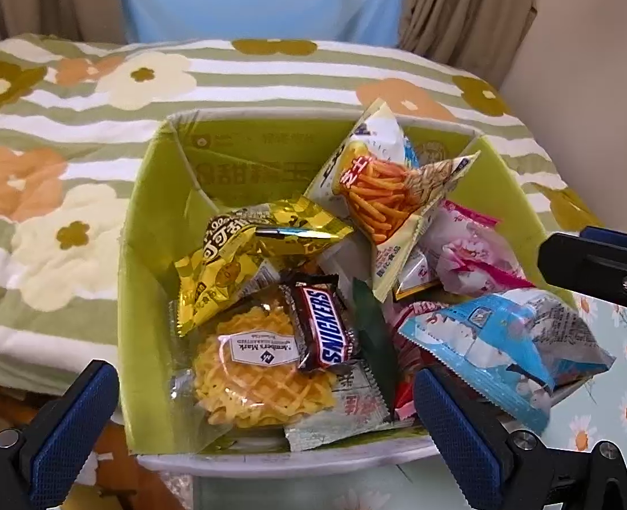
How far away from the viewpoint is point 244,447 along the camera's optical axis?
0.177m

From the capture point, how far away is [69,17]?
86.3 centimetres

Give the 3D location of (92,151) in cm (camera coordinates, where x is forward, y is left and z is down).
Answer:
(64.2, 47.7, -23.4)

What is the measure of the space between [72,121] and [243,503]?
0.874 m

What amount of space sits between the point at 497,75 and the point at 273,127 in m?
1.416

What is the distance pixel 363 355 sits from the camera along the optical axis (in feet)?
0.658

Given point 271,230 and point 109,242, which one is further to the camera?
point 109,242

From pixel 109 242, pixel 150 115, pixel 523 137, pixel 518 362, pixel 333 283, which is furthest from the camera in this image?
pixel 523 137

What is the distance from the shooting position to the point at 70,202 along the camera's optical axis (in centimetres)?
54.6

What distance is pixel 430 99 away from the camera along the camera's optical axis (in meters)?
0.947

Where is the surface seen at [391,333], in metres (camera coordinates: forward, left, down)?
(0.247, -0.057, 0.056)

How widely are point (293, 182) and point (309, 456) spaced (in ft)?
0.808

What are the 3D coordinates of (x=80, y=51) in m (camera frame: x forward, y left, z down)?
(0.869, 0.771, -0.723)

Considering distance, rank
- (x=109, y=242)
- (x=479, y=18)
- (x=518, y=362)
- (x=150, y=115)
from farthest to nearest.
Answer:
1. (x=479, y=18)
2. (x=150, y=115)
3. (x=109, y=242)
4. (x=518, y=362)

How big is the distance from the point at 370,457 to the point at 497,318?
108mm

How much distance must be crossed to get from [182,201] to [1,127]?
0.737 metres

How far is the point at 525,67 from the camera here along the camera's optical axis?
1.091 meters

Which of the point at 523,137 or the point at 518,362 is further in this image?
the point at 523,137

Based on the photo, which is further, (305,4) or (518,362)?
(305,4)

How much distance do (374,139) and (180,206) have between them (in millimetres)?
168

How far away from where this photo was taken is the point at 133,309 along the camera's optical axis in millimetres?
172

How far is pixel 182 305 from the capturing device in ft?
0.670

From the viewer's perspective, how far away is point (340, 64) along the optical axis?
95.4 cm
